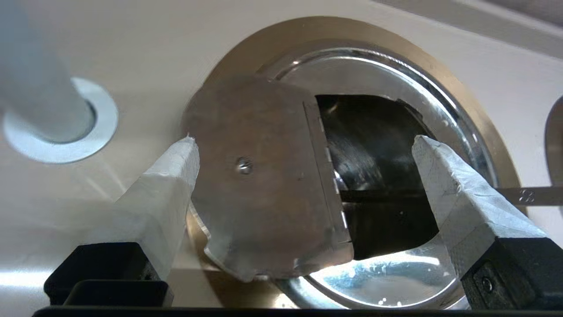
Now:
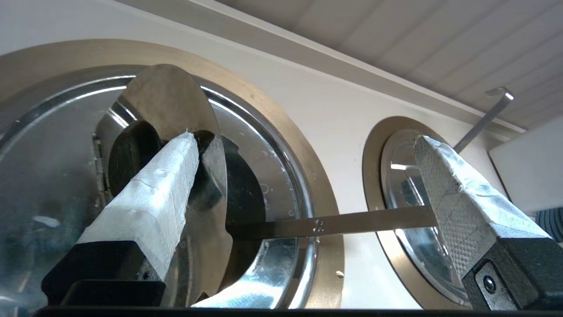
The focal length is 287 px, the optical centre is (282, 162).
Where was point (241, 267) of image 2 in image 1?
[434, 225]
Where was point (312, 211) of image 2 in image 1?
[497, 182]
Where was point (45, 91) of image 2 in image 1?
[283, 65]
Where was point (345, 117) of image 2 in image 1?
[521, 90]
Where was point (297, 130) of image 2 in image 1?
[476, 101]
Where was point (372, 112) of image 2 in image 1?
[554, 84]
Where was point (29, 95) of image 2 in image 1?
[275, 68]
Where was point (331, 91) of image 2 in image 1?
[504, 62]
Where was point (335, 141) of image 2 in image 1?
[513, 115]
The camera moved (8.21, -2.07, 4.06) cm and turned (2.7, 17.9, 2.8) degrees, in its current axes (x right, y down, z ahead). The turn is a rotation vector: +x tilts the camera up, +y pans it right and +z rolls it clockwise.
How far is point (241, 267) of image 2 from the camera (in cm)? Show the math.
Match in image 1: (434, 225)
Lens distortion: small
With the camera's turn undone = (434, 225) rotated by (-2.7, -17.9, -2.8) degrees = (336, 227)
Parallax in x = 336 - 241 = 95 px
Pixels from centre = 336 - 282 = 54 px
Depth = (focal length × move right - pixels from centre × move ahead) / parallax = (287 × 8.21 - 54 × 4.06) / 95 = (2356.27 - 219.24) / 95 = 2137.03 / 95 = 22.5 cm
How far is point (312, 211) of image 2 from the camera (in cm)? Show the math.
Match in image 1: (497, 182)
Lens distortion: small
With the camera's turn undone = (497, 182) rotated by (-2.7, -17.9, -2.8) degrees = (382, 185)
Parallax in x = 382 - 312 = 70 px
Pixels from centre = 382 - 282 = 100 px
Depth = (focal length × move right - pixels from centre × move ahead) / parallax = (287 × 8.21 - 100 × 4.06) / 70 = (2356.27 - 406) / 70 = 1950.27 / 70 = 27.9 cm
